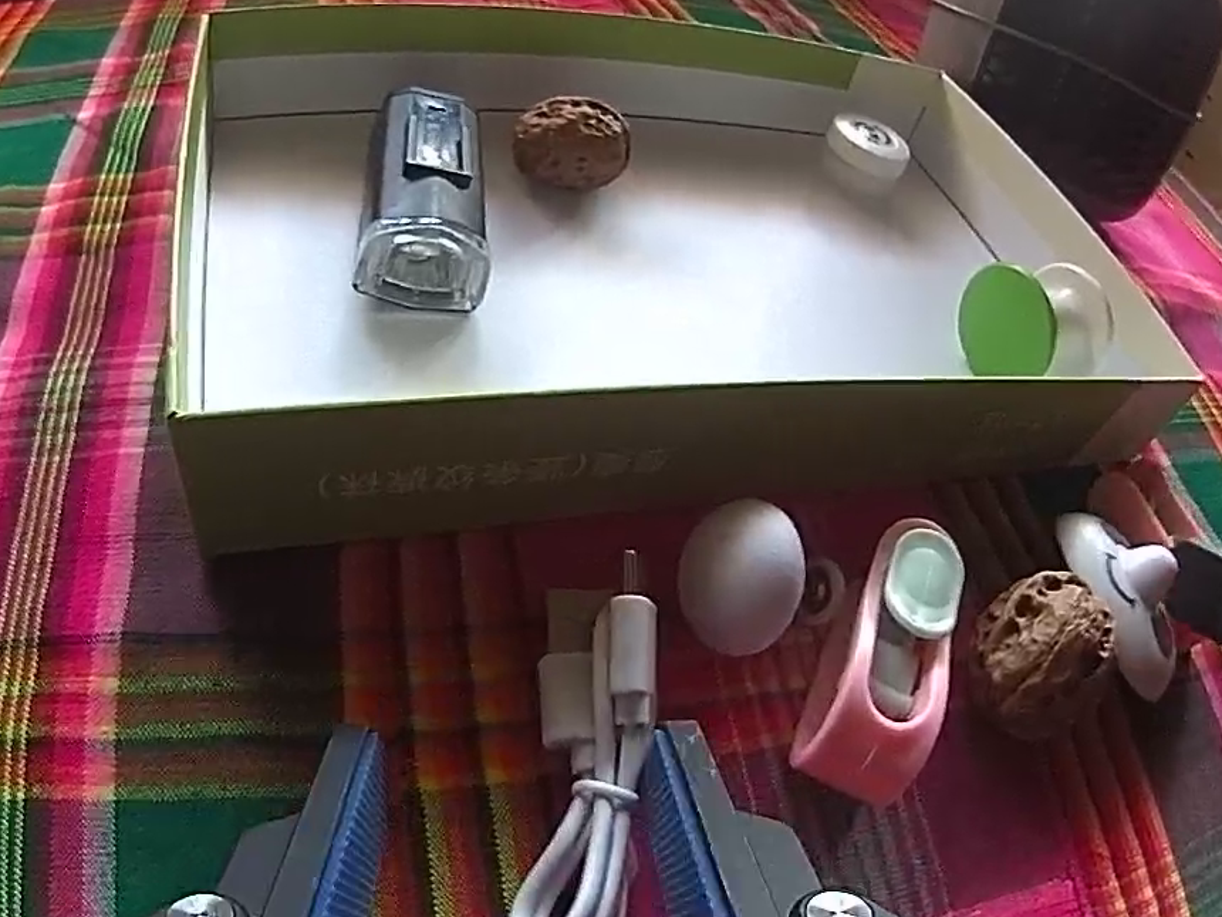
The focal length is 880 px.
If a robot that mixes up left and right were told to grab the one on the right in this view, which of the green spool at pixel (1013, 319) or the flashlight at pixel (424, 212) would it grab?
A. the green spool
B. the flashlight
B
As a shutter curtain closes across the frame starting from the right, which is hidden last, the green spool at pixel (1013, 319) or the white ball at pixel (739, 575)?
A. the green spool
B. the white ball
B
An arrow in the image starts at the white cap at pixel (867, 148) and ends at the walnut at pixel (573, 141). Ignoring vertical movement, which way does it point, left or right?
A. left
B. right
A
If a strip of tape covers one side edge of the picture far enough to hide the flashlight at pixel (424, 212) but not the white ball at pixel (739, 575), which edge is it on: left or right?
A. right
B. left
B
